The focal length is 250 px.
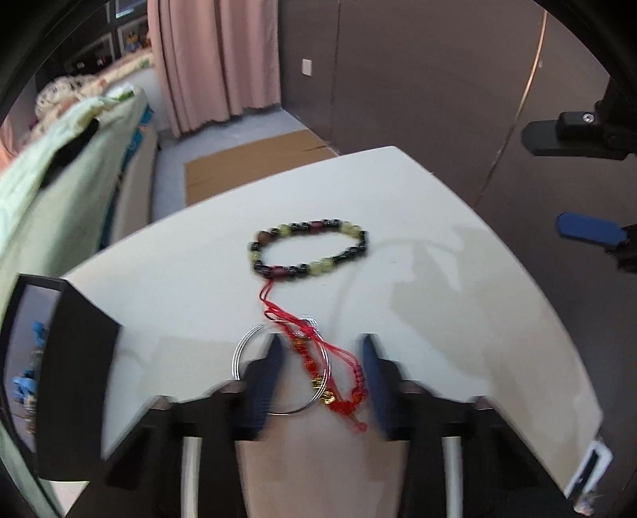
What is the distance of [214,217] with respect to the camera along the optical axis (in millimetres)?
177

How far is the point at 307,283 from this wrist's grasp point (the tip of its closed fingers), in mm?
36

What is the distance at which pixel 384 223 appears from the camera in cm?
17.4

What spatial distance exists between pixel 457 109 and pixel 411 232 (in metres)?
0.504

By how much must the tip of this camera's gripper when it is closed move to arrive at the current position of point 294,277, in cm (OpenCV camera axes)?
(-1.5, -3.4, 1.9)

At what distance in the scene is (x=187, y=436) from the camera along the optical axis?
64mm

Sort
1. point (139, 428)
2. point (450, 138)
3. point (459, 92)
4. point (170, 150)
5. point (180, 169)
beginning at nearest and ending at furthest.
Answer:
point (139, 428) < point (459, 92) < point (450, 138) < point (180, 169) < point (170, 150)

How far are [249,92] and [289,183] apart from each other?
56.35 inches

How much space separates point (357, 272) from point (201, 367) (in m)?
0.108

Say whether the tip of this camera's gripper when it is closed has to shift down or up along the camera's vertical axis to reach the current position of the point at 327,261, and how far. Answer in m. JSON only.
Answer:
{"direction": "up", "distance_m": 0.045}

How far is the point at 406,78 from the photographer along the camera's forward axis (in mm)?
483

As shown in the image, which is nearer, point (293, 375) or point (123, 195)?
point (293, 375)

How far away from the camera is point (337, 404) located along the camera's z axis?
4.32 inches

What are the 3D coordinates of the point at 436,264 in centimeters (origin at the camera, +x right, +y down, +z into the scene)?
(8.0, -0.9, 15.5)

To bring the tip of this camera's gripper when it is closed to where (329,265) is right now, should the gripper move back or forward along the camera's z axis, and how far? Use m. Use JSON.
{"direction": "forward", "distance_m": 0.019}

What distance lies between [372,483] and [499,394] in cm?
9.0

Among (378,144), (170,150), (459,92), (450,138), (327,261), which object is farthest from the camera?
(170,150)

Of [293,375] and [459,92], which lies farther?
[459,92]

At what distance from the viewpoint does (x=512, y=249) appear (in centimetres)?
43.6

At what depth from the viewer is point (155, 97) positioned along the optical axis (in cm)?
84.4

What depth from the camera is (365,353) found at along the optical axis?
11.1 cm

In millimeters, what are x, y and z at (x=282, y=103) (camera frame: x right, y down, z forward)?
(-242, -1126, 1294)

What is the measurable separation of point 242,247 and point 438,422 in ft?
0.492

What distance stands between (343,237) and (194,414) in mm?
138

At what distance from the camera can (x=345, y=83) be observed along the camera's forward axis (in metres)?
0.716

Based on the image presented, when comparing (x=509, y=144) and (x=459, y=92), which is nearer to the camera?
(x=509, y=144)

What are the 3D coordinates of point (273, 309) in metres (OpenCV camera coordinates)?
(-0.026, 0.018, 0.137)
